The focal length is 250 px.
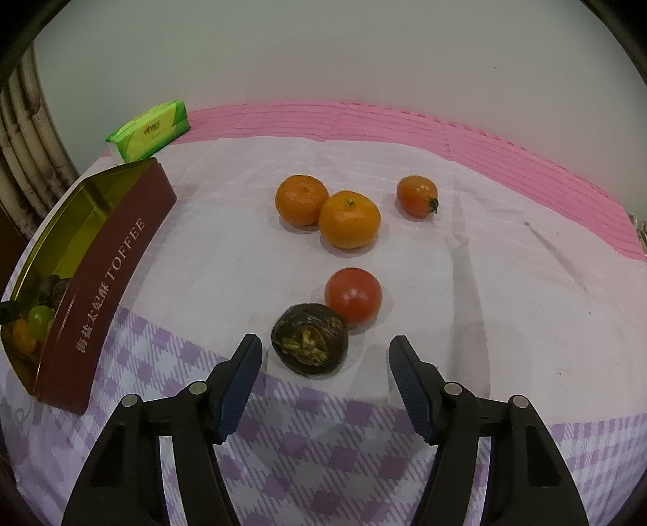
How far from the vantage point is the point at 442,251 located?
0.534ft

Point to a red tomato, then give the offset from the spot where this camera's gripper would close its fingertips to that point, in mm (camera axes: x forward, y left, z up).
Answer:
[354, 295], offset (-9, -13, 26)

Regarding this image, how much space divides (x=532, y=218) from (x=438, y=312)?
0.519 feet

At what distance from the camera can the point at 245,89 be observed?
34.0 centimetres

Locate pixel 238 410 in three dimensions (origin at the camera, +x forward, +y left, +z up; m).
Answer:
(0.080, 0.032, -0.051)

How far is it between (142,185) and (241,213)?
0.097m

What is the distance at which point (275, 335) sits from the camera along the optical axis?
0.371 ft

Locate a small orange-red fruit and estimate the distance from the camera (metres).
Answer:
(417,196), 0.167 metres

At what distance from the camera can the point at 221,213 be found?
7.61 inches

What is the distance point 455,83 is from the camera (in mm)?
246

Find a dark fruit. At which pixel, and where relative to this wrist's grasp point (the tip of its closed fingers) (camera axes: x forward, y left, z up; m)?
(309, 346), offset (-0.022, 0.008, 0.005)

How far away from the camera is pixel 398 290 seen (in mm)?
149

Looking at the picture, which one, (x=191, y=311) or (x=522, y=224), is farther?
(x=522, y=224)

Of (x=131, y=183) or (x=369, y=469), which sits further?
(x=131, y=183)

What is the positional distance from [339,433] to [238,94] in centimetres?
50.5

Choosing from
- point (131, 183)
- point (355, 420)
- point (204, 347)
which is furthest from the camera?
point (131, 183)

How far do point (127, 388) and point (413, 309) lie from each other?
191mm

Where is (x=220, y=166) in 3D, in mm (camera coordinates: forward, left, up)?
(238, 115, 118)

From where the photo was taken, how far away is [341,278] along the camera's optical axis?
0.413 feet

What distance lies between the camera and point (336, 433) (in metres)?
0.105
